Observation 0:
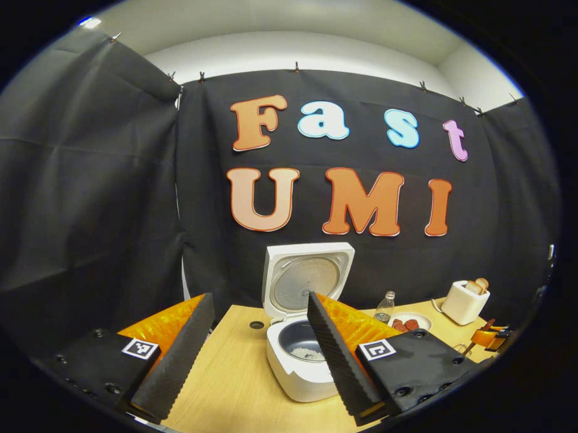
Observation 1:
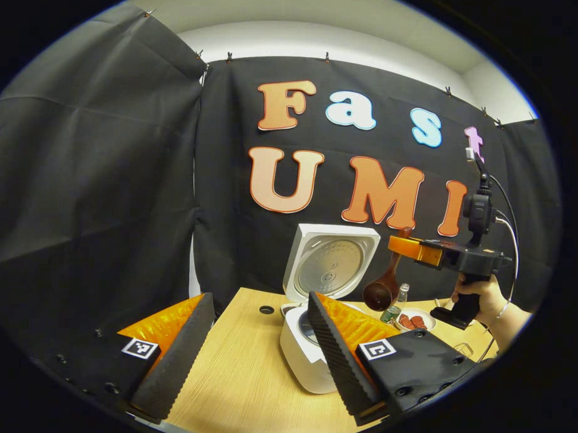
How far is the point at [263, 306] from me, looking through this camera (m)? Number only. 0.717
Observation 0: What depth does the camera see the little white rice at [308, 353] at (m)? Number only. 0.461
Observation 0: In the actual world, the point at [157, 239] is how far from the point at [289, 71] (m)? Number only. 1.176
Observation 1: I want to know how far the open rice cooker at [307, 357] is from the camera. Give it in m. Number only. 0.308
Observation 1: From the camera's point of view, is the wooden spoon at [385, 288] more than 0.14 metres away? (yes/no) yes
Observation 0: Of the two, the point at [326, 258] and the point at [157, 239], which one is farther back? point at [157, 239]
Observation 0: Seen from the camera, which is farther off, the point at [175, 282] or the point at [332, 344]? point at [175, 282]
